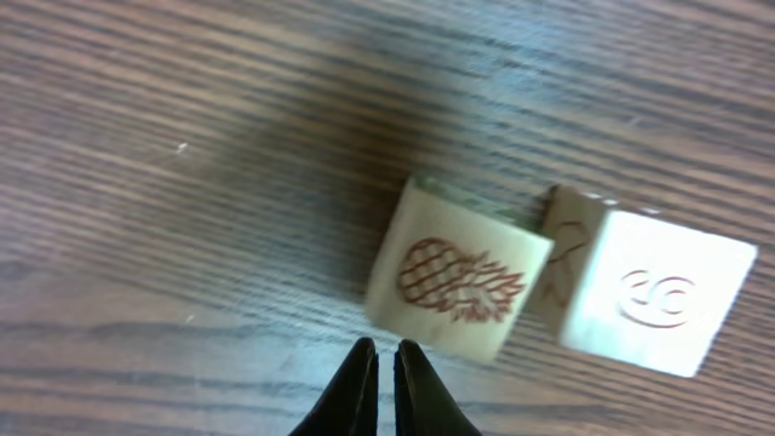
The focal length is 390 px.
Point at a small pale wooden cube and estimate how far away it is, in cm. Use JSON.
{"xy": [642, 280], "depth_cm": 7.7}
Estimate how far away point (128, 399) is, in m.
0.125
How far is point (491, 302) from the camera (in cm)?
8.3
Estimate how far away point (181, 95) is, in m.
0.102
